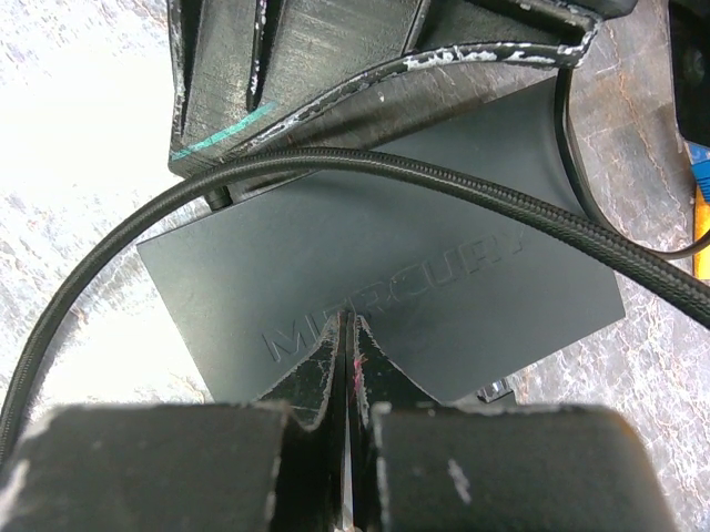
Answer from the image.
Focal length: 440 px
Seen from the camera, the spot at (395, 340) lies at a depth of 16 cm.
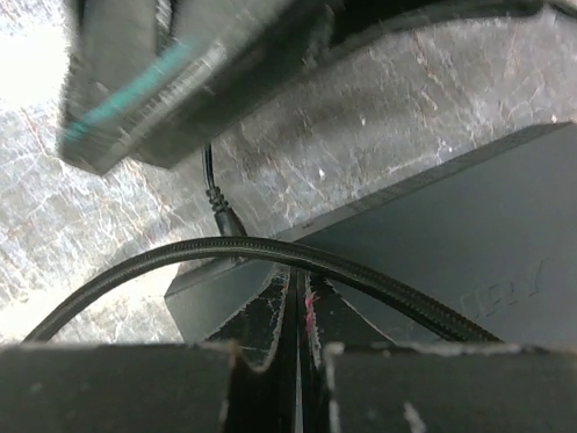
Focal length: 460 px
Seen from the camera, the spot at (521, 1) lies at a depth of 11 cm.
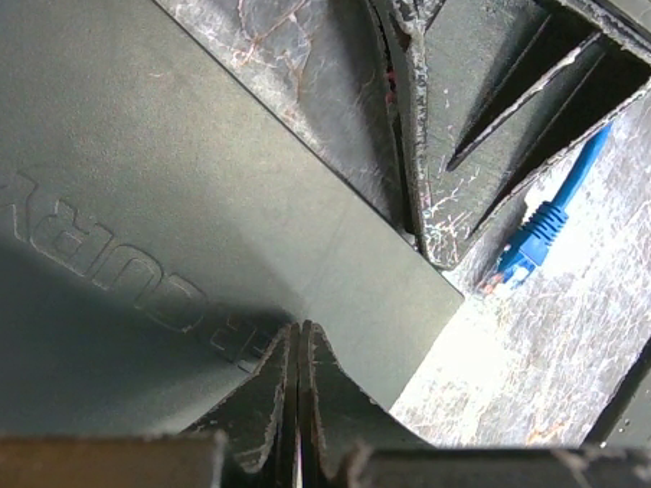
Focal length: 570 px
Seen from the camera, the spot at (431, 340) lies at a depth of 19 cm.
